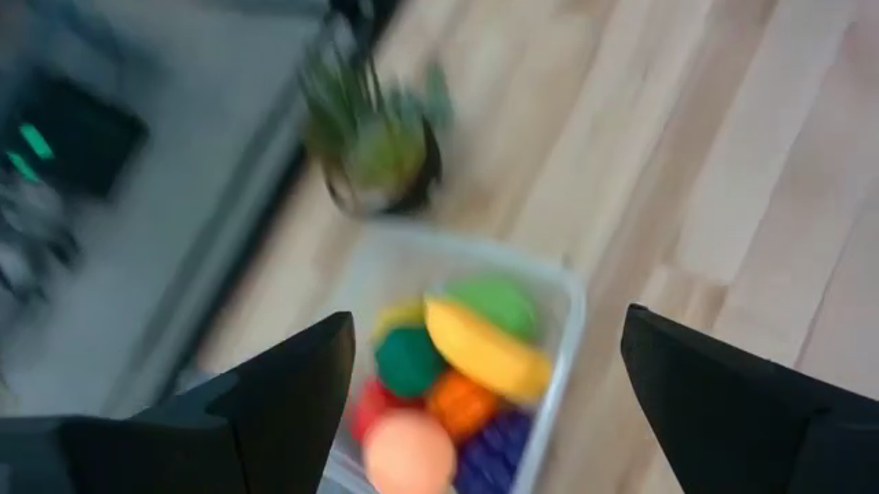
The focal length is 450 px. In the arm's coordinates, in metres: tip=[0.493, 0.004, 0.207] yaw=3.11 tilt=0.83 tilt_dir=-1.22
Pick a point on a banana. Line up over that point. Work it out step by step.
Banana: pixel (484, 351)
Where the gripper would land: (584, 400)
Gap right in the image ≈ -0.047 m
Gap up in the image ≈ 0.024 m
Image right, in the arm's axes = (cos(yaw), sin(yaw)) = (cos(3.11), sin(3.11)) = (-1.000, 0.032)
Image up, in the arm's axes = (-sin(yaw), cos(yaw)) = (-0.032, -1.000)
Move = gap right * image right + gap up * image up = -0.047 * (-1.000, 0.032) + 0.024 * (-0.032, -1.000) = (0.046, -0.026) m
Target = tip + move = (0.493, 0.004) + (0.046, -0.026) = (0.539, -0.022) m
Length of the move = sqrt(0.046^2 + (-0.026)^2) = 0.053 m
Already lined up (within 0.02 m)? 0.053 >= 0.02, so no
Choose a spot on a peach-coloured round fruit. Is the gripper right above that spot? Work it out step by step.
Peach-coloured round fruit: pixel (407, 443)
Where the gripper would land: (584, 400)
Gap right in the image ≈ -0.093 m
Gap up in the image ≈ -0.026 m
Image right, in the arm's axes = (cos(yaw), sin(yaw)) = (cos(3.11), sin(3.11)) = (-1.000, 0.032)
Image up, in the arm's axes = (-sin(yaw), cos(yaw)) = (-0.032, -1.000)
Move = gap right * image right + gap up * image up = -0.093 * (-1.000, 0.032) + (-0.026) * (-0.032, -1.000) = (0.094, 0.023) m
Target = tip + move = (0.493, 0.004) + (0.094, 0.023) = (0.587, 0.027) m
Length of the move = sqrt(0.094^2 + 0.023^2) = 0.097 m
Lined up (within 0.02 m)? 0.097 >= 0.02, so no
